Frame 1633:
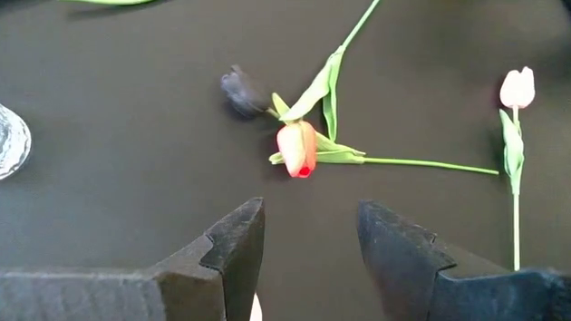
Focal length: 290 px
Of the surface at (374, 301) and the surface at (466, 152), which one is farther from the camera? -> The surface at (466, 152).
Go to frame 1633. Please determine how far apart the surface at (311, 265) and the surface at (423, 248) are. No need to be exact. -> 9 inches.
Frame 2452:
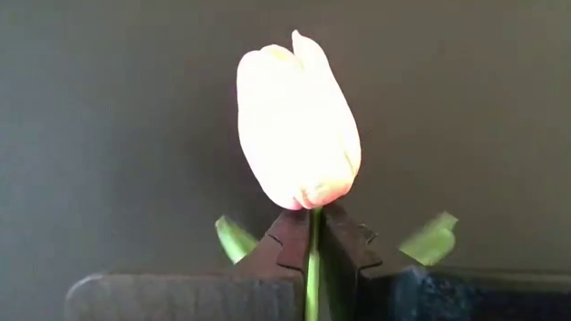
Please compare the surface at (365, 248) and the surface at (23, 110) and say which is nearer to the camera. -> The surface at (365, 248).
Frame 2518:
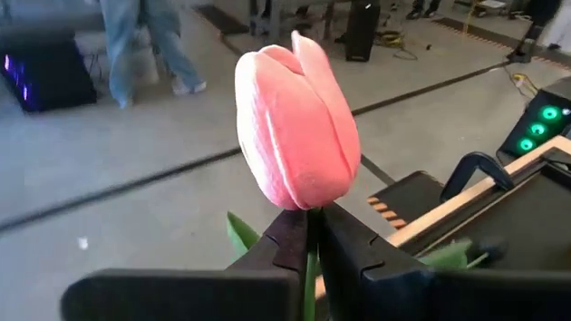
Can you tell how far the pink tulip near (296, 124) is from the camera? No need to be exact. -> 3 inches.
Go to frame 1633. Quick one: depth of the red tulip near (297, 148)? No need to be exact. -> 10 inches.
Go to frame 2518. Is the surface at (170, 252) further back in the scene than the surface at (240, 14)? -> No.
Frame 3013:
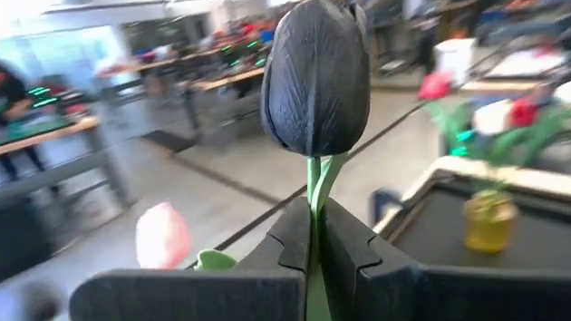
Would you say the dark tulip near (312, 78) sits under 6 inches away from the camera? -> Yes.
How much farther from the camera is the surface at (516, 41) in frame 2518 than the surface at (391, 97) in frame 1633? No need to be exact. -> 130 inches.
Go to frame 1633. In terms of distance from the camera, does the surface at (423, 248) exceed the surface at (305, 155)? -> No.
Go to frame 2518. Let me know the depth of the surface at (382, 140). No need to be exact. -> 83 inches.
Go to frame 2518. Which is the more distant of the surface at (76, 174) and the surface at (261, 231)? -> The surface at (76, 174).
